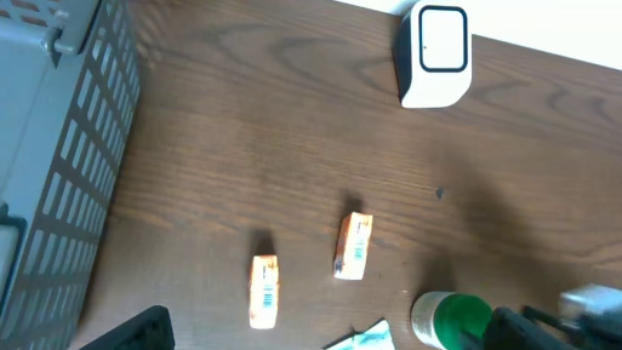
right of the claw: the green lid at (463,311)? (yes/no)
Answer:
Yes.
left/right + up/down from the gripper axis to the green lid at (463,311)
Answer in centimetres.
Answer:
14.6 cm right and 22.6 cm down.
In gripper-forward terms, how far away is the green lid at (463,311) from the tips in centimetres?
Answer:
About 24.4 cm.
